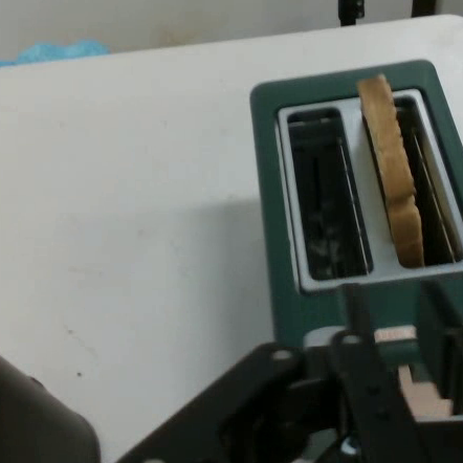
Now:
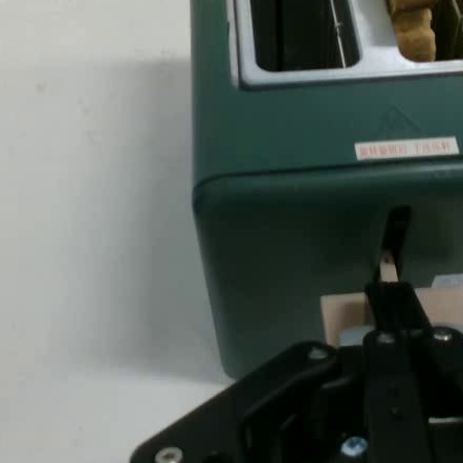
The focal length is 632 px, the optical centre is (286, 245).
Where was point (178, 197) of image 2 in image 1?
[249, 316]
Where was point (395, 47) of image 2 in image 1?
[396, 258]
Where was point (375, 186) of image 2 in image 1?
[387, 358]
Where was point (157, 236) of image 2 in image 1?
[236, 348]
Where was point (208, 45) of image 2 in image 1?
[278, 261]
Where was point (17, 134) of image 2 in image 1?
[126, 272]
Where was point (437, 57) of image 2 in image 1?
[429, 235]
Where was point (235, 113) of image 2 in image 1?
[299, 312]
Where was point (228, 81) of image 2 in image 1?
[293, 287]
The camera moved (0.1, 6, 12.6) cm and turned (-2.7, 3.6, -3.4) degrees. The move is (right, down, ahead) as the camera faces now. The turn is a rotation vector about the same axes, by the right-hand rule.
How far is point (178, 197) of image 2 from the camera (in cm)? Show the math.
Same point in image 1: (249, 316)
Lens distortion: small
Corrected for the turn = (249, 316) rotated by (2.7, -3.6, 3.4) degrees = (206, 283)
Parallax in y = 283 − 197 = 86 px
Pixels from centre = 283 − 245 = 38 px
Depth = (focal length × move down − pixels from centre × move ahead) / parallax = (632 × 6 − 38 × 12.6) / 86 = (3792 − 478.8) / 86 = 3313.2 / 86 = 38.5 cm
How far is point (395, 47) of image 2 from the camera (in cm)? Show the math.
Same point in image 1: (396, 258)
Lens distortion: small
Corrected for the turn = (396, 258) rotated by (2.7, -3.6, 3.4) degrees = (355, 234)
Parallax in y = 234 − 47 = 187 px
Pixels from centre = 234 − 245 = -11 px
Depth = (focal length × move down − pixels from centre × move ahead) / parallax = (632 × 6 − (-11) × 12.6) / 187 = (3792 − (-138.6)) / 187 = 3930.6 / 187 = 21.0 cm
